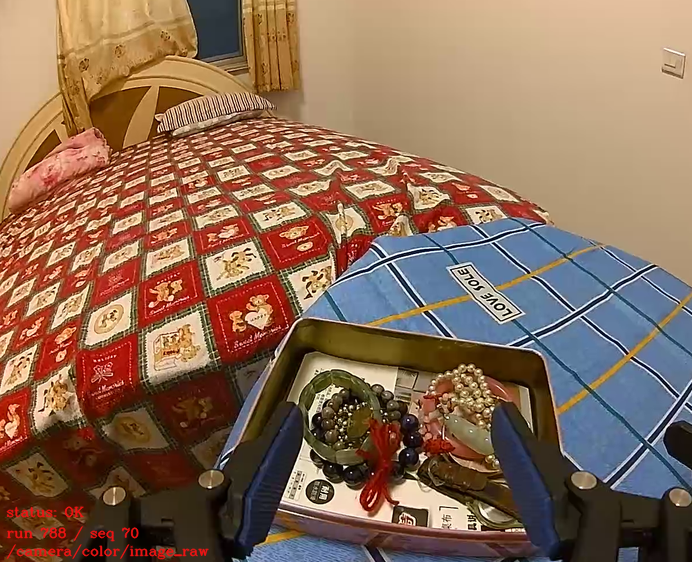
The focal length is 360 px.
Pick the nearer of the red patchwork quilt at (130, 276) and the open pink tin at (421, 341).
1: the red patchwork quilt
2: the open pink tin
2: the open pink tin
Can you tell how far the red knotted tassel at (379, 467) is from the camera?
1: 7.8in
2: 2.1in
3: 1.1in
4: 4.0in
1: 7.8in
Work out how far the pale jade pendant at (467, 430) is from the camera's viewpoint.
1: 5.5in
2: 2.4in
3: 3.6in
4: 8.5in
4: 8.5in
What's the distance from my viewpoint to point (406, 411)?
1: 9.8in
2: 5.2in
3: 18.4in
1: 9.8in
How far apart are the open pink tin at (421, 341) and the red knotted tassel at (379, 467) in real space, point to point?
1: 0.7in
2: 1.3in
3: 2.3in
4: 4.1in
4: 4.1in
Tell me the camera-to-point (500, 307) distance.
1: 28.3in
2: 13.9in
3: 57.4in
2: 13.9in
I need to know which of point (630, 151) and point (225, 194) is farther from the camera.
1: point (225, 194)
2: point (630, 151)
2: point (630, 151)
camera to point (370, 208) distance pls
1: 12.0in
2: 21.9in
2: 21.9in
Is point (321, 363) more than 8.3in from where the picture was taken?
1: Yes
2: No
1: Yes
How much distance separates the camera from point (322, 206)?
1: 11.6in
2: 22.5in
2: 22.5in
